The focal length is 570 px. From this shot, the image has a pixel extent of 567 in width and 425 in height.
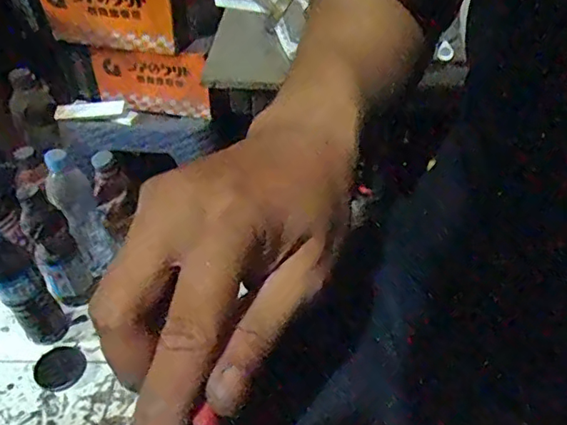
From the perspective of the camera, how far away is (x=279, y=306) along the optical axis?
0.215 meters

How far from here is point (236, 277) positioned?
0.656 ft

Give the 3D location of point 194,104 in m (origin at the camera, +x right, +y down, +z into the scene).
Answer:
(-0.133, -0.162, 0.850)

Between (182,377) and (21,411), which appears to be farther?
(21,411)

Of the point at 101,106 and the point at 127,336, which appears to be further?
the point at 101,106

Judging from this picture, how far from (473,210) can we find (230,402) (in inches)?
9.27

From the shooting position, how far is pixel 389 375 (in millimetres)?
298

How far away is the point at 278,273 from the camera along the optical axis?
21.9cm

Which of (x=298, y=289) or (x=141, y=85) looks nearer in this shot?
(x=298, y=289)

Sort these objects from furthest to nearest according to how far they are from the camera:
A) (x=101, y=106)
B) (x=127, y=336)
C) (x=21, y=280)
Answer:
(x=101, y=106) → (x=21, y=280) → (x=127, y=336)

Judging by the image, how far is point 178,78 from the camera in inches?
32.49

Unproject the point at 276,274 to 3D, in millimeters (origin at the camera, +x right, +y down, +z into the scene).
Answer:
(-3, 24, 219)

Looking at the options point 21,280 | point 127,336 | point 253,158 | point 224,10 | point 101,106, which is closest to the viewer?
point 127,336

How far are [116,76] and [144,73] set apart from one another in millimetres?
43

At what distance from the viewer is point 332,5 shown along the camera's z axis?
38.5 cm

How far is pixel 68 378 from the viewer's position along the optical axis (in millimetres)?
818

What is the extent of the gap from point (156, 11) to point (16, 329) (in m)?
0.521

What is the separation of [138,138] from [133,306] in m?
0.697

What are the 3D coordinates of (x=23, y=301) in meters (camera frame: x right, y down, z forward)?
(-0.360, 0.124, 0.782)

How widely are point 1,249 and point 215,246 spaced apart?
0.663 meters

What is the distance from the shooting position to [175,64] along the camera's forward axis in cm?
80.9

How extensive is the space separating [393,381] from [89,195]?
706 millimetres

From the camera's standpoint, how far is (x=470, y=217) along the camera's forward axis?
0.370 m
